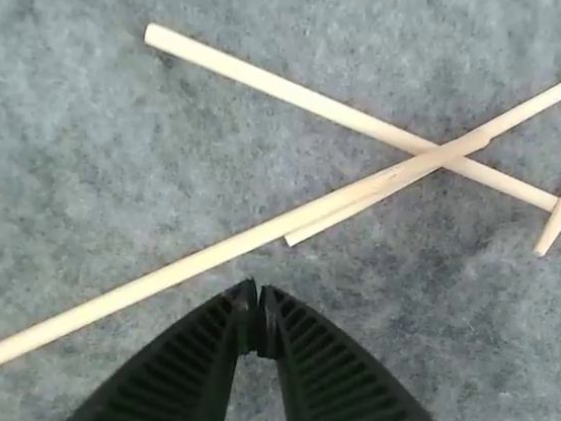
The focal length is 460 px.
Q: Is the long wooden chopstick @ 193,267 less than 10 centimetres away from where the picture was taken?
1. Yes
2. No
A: 2
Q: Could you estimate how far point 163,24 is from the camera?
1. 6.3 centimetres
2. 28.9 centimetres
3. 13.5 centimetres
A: 3
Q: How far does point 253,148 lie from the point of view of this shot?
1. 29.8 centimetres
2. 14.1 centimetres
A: 2
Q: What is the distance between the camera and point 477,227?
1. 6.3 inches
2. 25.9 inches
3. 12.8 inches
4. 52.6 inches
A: 1
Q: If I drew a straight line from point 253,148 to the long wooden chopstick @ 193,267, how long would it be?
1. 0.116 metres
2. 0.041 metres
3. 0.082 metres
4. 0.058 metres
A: 2
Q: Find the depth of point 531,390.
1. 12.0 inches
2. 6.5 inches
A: 2
